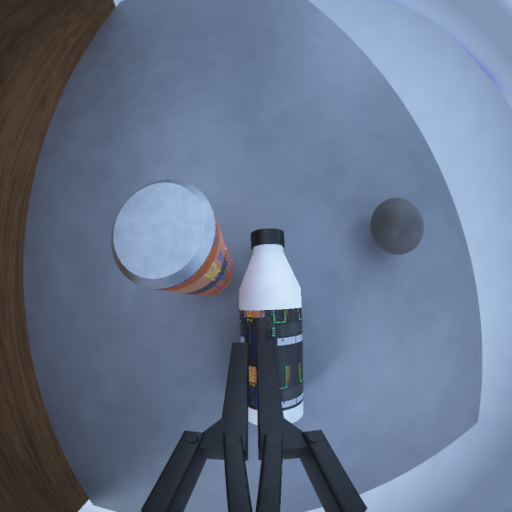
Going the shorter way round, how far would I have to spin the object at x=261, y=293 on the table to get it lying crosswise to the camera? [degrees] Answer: 88°.
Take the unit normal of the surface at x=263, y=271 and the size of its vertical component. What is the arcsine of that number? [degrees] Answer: 62°.
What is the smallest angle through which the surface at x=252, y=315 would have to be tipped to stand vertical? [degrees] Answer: 53°.
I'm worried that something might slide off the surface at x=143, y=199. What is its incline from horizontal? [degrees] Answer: 0°.
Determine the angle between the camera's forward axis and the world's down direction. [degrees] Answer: 11°.
